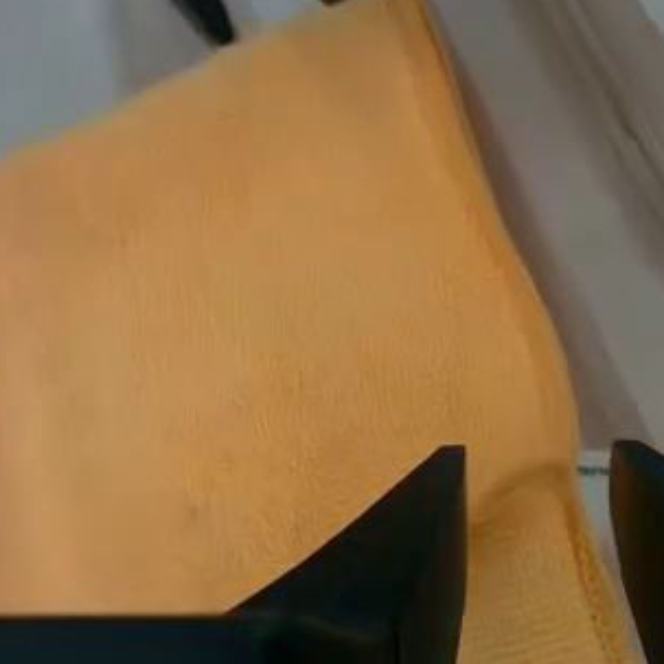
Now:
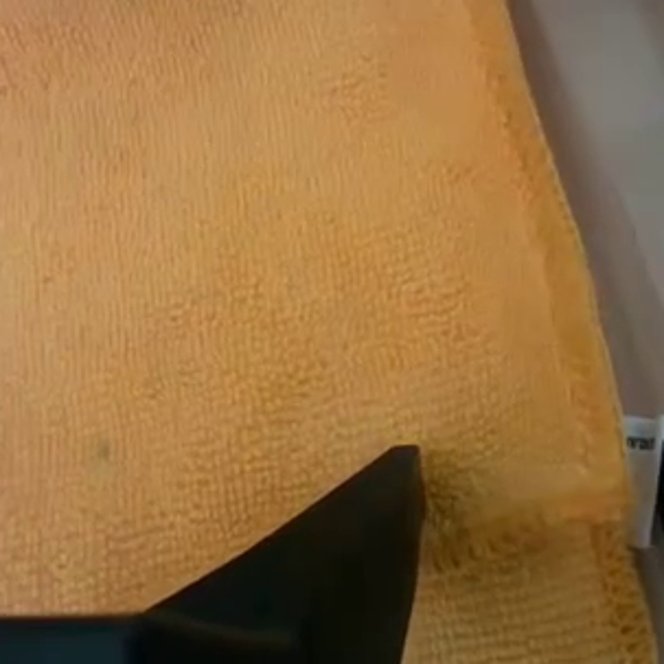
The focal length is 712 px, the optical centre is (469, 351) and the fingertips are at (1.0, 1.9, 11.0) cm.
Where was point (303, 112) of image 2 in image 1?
[323, 243]
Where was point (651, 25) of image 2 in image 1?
[592, 149]
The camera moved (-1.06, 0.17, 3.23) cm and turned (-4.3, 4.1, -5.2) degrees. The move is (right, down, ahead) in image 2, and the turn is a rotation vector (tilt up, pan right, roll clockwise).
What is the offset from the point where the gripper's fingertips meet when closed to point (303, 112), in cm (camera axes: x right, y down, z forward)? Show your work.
Same point in image 1: (323, 243)
Lens distortion: small
With the camera's turn undone = (323, 243) rotated by (4.3, -4.1, 5.2) degrees = (280, 170)
Parallax in y = 170 − 112 = 58 px
Pixels from centre = 170 − 351 = -181 px
Depth = (focal length × move down − pixels from centre × move ahead) ÷ parallax = (712 × 0.17 − (-181) × 3.23) ÷ 58 = (121.04 − (-584.63)) ÷ 58 = 705.67 ÷ 58 = 12.2 cm
Right of the camera = (x − centre x) × depth ÷ focal length = (303 − 469) × 12.2 ÷ 712 = -2.8 cm
Down from the camera = (y − centre y) × depth ÷ focal length = (112 − 351) × 12.2 ÷ 712 = -4.1 cm
From the fingertips = (right, down, depth) − fingertips = (-2.8, -4.1, 12.2) − (1.0, 1.9, 11.0) = (-3.8, -6.0, 1.2) cm
Between the fingers? no
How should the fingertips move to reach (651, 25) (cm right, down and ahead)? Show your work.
Same point in image 1: (592, 149)
Lens distortion: small
With the camera's turn undone = (592, 149) rotated by (4.3, -4.1, 5.2) degrees = (563, 102)
Parallax in x = 563 − 651 = -88 px
Pixels from centre = 563 − 469 = 94 px
Depth = (focal length × move right − pixels from centre × move ahead) ÷ parallax = (712 × (-1.06) − 94 × 3.23) ÷ (-88) = (-754.72 − 303.62) ÷ (-88) = -1058.34 ÷ (-88) = 12.0 cm
Right of the camera = (x − centre x) × depth ÷ focal length = (651 − 469) × 12.0 ÷ 712 = 3.1 cm
Down from the camera = (y − centre y) × depth ÷ focal length = (25 − 351) × 12.0 ÷ 712 = -5.5 cm
From the fingertips = (right, down, depth) − fingertips = (3.1, -5.5, 12.0) − (1.0, 1.9, 11.0) = (2.1, -7.4, 1.0) cm
Between the fingers? no
